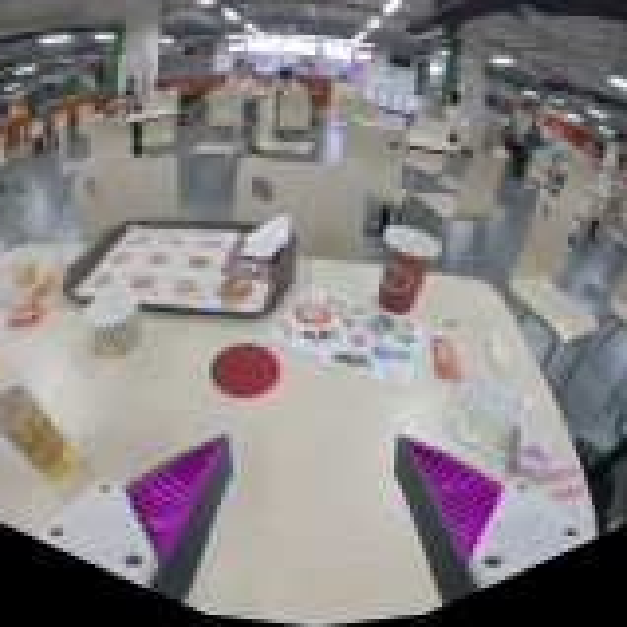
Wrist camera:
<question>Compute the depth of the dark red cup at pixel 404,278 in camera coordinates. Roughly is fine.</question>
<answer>Approximately 51 centimetres.</answer>
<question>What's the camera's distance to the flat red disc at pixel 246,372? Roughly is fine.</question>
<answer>About 43 centimetres.</answer>
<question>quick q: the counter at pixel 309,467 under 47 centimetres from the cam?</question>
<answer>Yep</answer>
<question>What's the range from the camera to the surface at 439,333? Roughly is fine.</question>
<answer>Depth: 54 centimetres.</answer>
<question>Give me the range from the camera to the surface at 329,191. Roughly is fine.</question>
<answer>86 centimetres, roughly.</answer>
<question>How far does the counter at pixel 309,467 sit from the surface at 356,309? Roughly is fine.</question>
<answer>Straight line: 28 centimetres.</answer>
